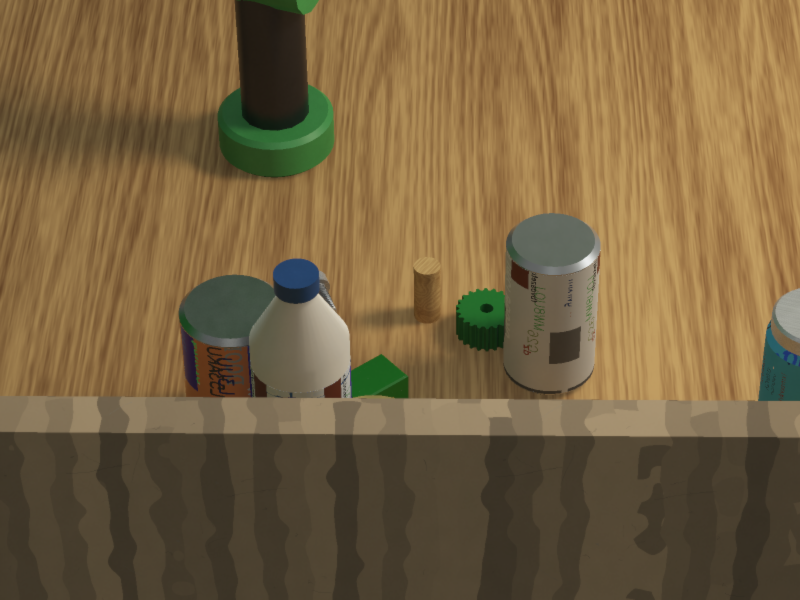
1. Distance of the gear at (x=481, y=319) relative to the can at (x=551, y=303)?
0.10 m.
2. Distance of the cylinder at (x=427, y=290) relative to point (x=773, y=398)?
0.28 m.
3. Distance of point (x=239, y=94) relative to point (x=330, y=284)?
0.21 m.
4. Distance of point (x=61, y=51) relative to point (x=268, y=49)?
0.27 m.
